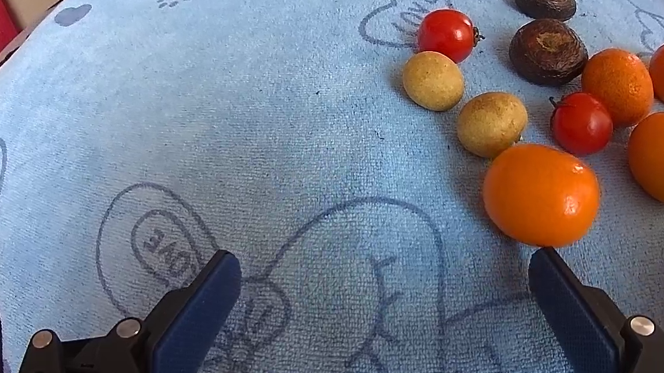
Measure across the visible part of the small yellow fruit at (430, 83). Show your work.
Actual span ≈ 2.4 cm
Edge pixels: (413, 101), (452, 61)
Span in pixels = √((452 − 413)² + (101 − 61)²) = 56 px
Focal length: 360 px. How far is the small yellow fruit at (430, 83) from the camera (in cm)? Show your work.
Distance from the camera = focal length × actual span ÷ span in pixels = 360 × 2.4 ÷ 56 = 15.4 cm
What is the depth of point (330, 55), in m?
0.184
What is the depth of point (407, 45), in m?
0.188
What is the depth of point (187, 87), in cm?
17.3
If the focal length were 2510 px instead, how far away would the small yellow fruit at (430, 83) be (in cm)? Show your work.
Distance from the camera = focal length × actual span ÷ span in pixels = 2510 × 2.4 ÷ 56 = 107.6 cm
